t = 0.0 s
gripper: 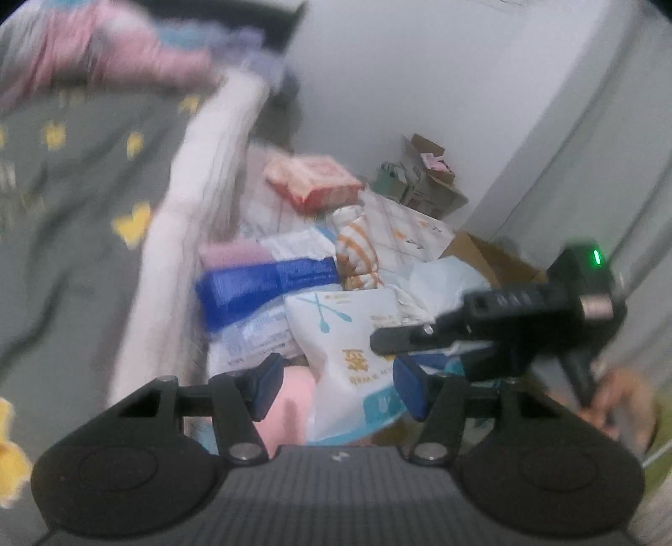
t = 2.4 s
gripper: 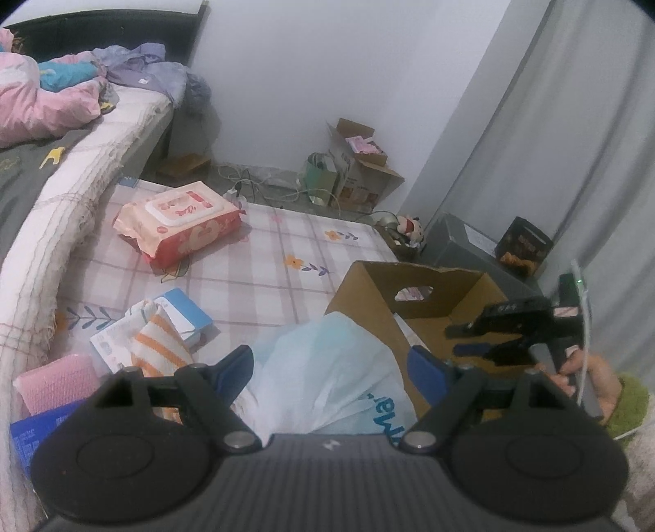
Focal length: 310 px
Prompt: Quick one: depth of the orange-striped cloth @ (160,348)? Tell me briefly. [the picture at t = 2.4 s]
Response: It's about 7.2 inches away.

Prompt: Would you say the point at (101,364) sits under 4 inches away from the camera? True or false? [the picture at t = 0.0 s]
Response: false

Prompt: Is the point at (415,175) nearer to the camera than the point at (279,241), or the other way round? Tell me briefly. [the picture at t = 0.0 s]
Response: The closer one is the point at (279,241).

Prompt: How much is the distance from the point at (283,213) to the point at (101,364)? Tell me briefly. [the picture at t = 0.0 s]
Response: Just about 14.8 inches.

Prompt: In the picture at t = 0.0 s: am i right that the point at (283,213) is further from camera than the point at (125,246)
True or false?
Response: true

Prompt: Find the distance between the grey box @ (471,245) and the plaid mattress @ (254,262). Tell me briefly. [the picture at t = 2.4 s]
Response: Roughly 37.6 inches in a straight line.

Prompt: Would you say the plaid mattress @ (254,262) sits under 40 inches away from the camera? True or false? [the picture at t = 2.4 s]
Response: true

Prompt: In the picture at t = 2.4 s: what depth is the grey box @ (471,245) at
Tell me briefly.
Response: I'd say 44.3 inches.

